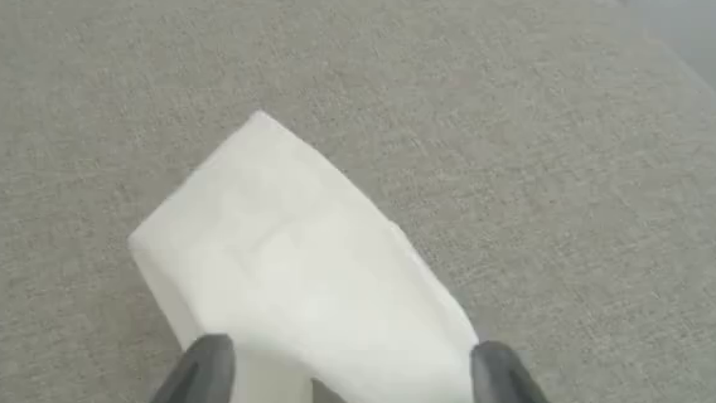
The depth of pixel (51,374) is 15.8 centimetres.
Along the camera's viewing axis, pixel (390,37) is 27.0 centimetres out.
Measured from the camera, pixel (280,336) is 12.3 centimetres away.
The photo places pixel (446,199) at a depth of 21.7 centimetres.
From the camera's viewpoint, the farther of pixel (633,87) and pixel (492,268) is pixel (633,87).
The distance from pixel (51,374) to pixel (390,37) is 18.6 centimetres.
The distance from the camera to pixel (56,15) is 26.3 centimetres.
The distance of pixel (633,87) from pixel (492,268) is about 12.1 centimetres.
